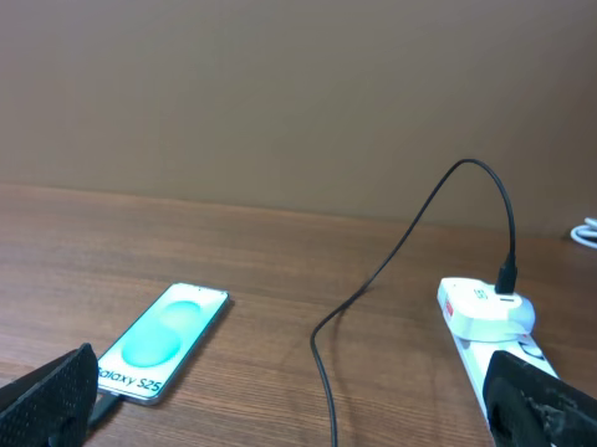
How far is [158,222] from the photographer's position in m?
0.587

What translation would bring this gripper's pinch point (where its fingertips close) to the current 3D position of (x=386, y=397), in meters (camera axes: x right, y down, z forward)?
(0.072, 0.104, 0.226)

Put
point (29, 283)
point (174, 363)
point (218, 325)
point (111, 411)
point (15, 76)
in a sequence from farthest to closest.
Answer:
point (15, 76) → point (29, 283) → point (218, 325) → point (174, 363) → point (111, 411)

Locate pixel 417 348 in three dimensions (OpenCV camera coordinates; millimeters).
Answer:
(110, 115, 374)

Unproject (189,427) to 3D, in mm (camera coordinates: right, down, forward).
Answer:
(-78, 147, 288)

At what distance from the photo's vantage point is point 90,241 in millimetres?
528

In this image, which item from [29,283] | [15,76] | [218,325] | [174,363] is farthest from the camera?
[15,76]

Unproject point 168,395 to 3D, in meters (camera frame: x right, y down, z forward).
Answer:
(-0.102, 0.135, 0.313)

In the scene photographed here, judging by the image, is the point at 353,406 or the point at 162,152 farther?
the point at 162,152

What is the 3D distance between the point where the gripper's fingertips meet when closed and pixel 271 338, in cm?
29.2

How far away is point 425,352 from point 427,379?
3.3 cm

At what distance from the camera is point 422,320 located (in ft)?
1.347

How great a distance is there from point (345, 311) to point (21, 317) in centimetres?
32.0

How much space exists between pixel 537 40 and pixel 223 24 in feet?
1.333

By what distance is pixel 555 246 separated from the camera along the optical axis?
0.573 metres

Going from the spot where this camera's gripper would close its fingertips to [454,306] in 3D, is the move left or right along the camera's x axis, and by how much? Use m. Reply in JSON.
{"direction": "right", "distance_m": 0.139}

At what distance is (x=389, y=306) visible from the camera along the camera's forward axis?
1.410 feet

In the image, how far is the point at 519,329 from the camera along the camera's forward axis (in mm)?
339

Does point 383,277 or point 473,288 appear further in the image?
point 383,277

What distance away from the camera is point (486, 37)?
510 mm

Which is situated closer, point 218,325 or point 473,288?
point 473,288

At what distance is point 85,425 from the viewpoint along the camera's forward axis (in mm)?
89

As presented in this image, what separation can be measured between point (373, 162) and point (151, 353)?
1.331 ft

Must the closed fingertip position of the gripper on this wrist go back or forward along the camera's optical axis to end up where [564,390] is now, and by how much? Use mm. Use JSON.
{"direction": "back", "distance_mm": 23}

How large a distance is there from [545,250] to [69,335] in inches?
23.21

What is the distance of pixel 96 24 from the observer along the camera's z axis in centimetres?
57.1

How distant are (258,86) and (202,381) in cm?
41.2
